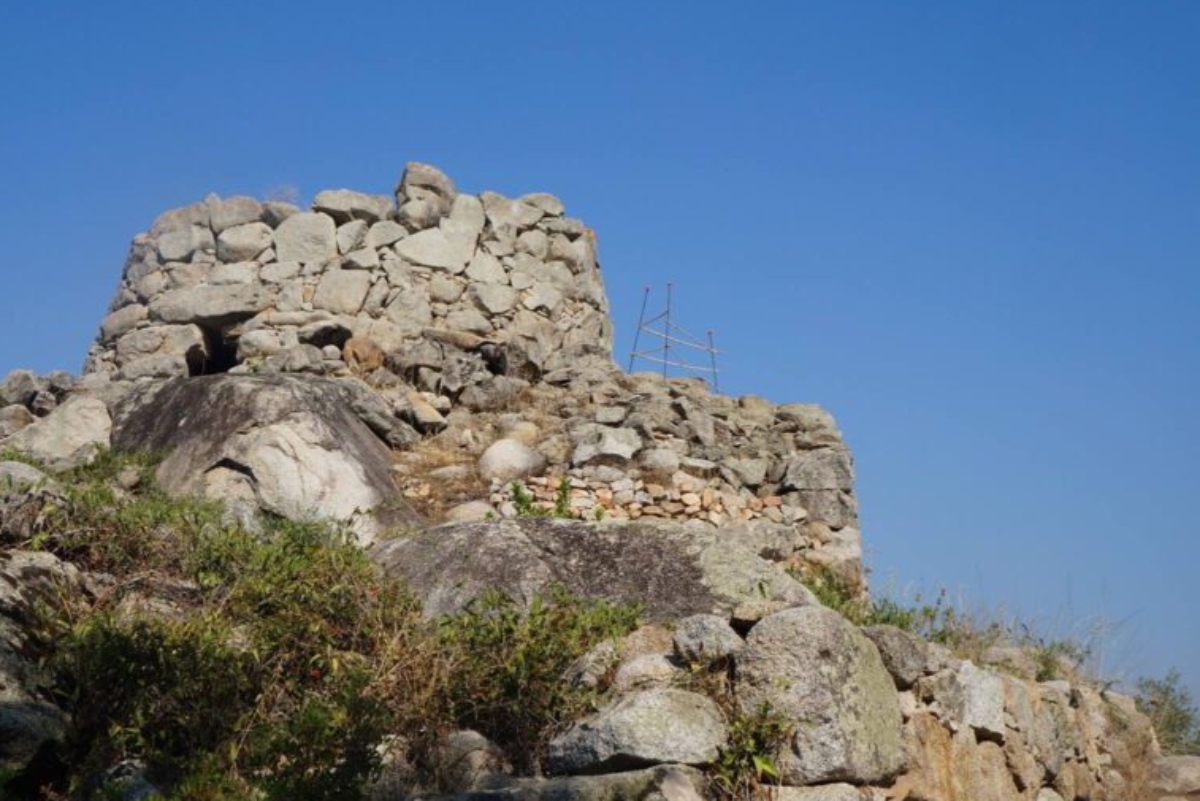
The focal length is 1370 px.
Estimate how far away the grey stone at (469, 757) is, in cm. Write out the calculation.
Opposite edges: (435, 765), (511, 766)
Actual size ~ 34.4 cm
Size in pixels = sqrt((511 - 435)**2 + (766 - 765)**2) = 76 px
Distance = focal length * actual size / size in pixels = 1370 * 34.4 / 76 = 620.1 cm
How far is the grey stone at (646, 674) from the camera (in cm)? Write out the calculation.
Opposite edges: (609, 686), (684, 672)
Actual size ~ 36.0 cm
Size in pixels = sqrt((684 - 609)**2 + (686 - 672)**2) = 76 px
Distance = focal length * actual size / size in pixels = 1370 * 36.0 / 76 = 648.9 cm
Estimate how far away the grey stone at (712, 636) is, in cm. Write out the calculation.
Opposite edges: (671, 639), (743, 639)
Actual size ~ 33.4 cm
Size in pixels = 743 - 671 = 72 px
Distance = focal length * actual size / size in pixels = 1370 * 33.4 / 72 = 635.5 cm
